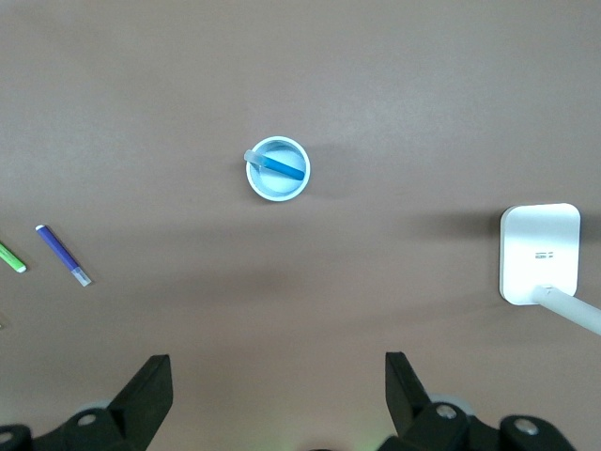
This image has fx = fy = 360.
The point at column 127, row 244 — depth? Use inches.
Close to 25.2 inches.
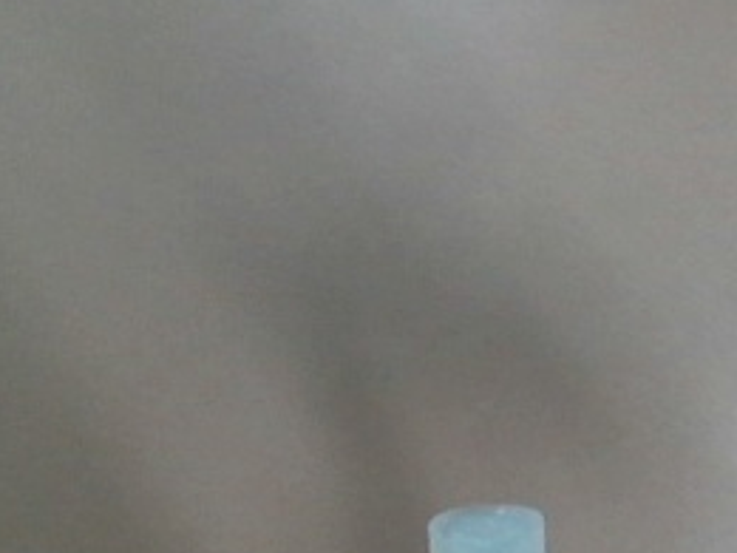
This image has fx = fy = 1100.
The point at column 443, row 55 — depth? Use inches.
Close to 16.4 inches.
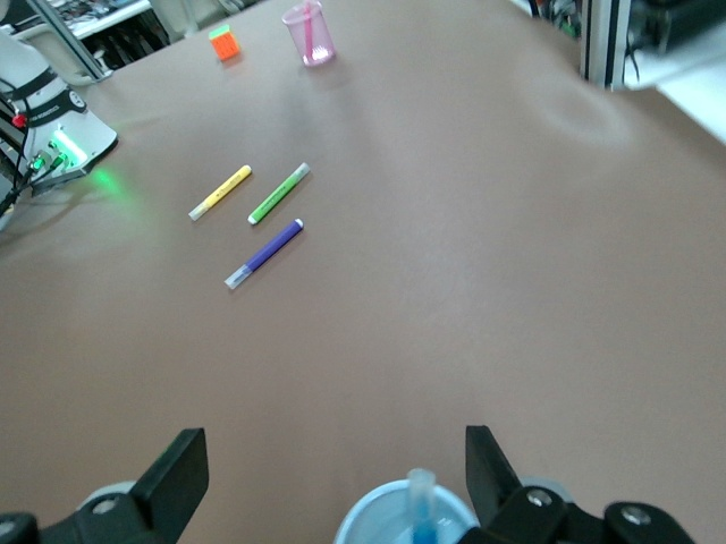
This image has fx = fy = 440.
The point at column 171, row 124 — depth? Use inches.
Close to 40.8 inches.
